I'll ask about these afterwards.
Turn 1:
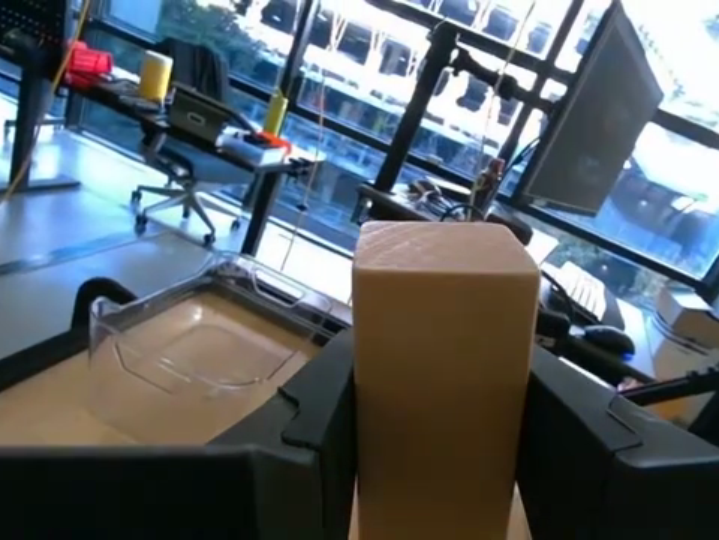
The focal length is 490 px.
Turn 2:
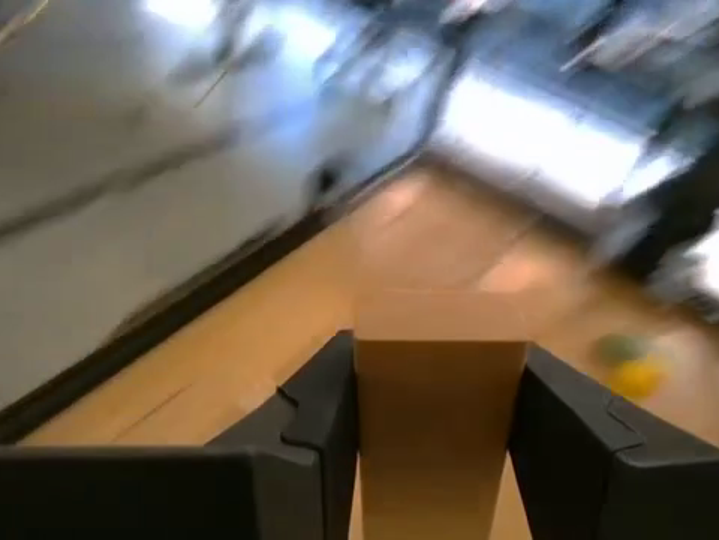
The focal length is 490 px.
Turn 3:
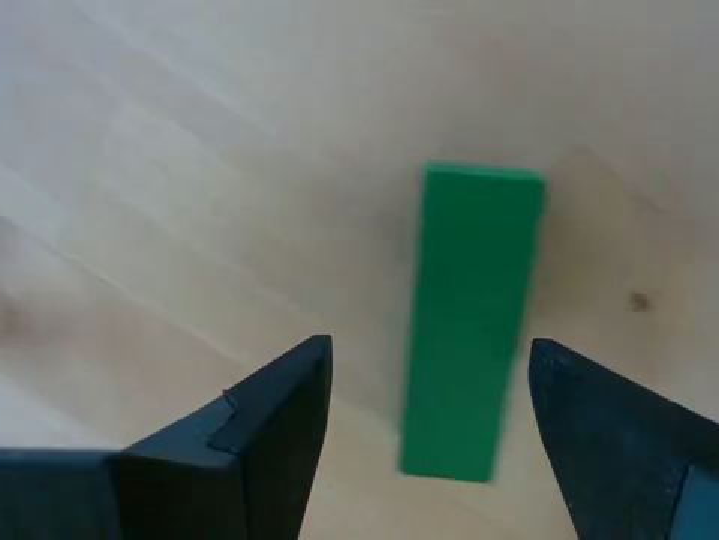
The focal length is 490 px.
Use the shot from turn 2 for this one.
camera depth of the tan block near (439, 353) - 0.08 meters
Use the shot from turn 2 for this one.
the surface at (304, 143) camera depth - 2.57 meters
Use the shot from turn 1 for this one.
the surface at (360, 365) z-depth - 0.08 meters
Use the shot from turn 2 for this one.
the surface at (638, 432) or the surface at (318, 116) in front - The surface at (638, 432)
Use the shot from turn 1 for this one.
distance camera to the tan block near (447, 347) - 0.08 meters
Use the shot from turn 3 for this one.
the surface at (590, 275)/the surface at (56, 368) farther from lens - The surface at (56, 368)
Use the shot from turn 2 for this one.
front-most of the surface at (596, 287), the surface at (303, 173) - The surface at (596, 287)
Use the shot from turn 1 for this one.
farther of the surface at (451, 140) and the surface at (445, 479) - The surface at (451, 140)
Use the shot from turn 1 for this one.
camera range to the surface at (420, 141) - 3.28 meters
